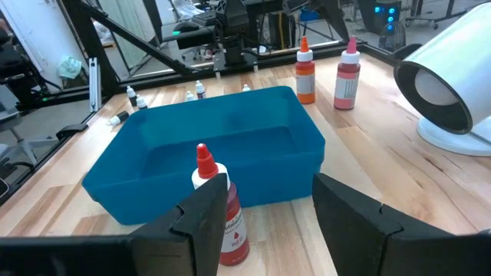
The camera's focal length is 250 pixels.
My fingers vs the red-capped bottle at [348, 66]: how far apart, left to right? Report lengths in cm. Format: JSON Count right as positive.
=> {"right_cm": 15.6}
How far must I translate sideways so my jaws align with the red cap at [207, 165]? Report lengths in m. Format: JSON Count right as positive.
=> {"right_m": -0.036}
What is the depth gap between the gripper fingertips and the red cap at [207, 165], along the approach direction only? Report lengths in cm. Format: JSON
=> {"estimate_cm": 5.5}
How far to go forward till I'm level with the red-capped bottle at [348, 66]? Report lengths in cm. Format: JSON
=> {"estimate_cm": 32.0}
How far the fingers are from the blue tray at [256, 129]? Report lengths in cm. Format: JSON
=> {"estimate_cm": 31.6}
